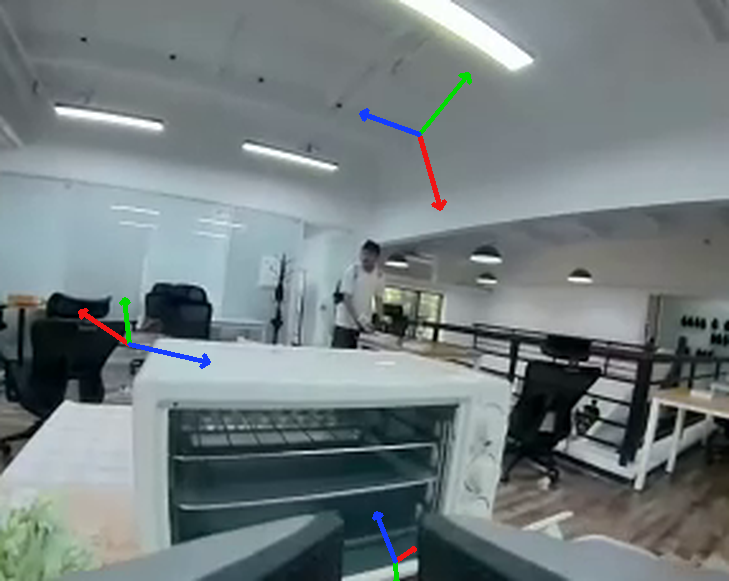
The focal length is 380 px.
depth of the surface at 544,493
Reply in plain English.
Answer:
From the viewpoint of this photo, the surface at 544,493 is 2.26 meters away.
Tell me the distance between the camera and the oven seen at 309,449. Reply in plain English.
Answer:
In camera coordinates, the oven seen at 309,449 has a depth of 0.40 meters.
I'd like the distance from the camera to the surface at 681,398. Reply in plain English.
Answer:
Seen from the camera, the surface at 681,398 lies at a depth of 2.22 meters.
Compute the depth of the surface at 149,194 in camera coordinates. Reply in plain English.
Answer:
Relative to the camera, the surface at 149,194 sits at a depth of 4.76 meters.
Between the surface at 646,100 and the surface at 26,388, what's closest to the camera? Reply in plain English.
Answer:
The nearer to the camera, of the surface at 646,100 and the surface at 26,388, is the surface at 26,388.
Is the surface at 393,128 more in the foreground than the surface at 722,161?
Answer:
No
